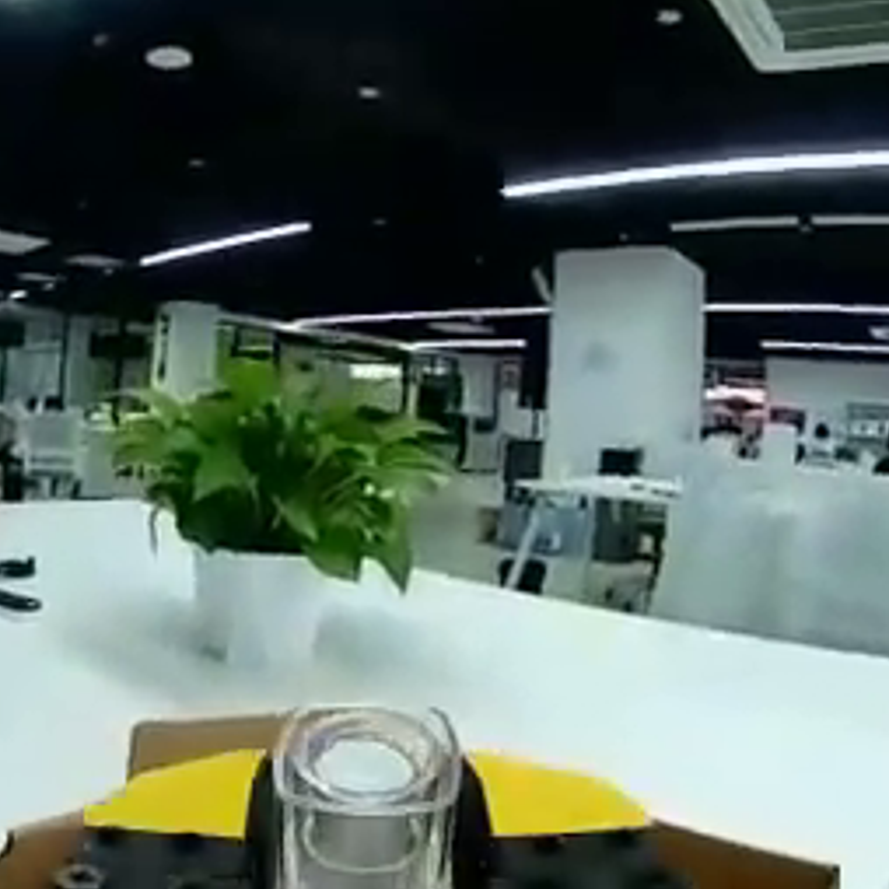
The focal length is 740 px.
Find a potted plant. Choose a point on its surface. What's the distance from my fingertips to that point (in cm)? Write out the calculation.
Where the fingertips would meet: pixel (402, 725), depth ~ 12.8 cm
Potted plant: pixel (292, 484), depth ~ 74.5 cm
Forward = object depth - fingertip depth = 74.5 - 12.8 = 61.7 cm
Right of the fingertips ~ -6.1 cm
Down from the fingertips ~ 0.5 cm
Total distance = sqrt(forward**2 + right**2 + down**2) = sqrt(61.7**2 + (-6.1)**2 + 0.5**2) = 62.0 cm
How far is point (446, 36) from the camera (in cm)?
278.5
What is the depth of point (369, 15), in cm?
270.3
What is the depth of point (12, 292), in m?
5.10
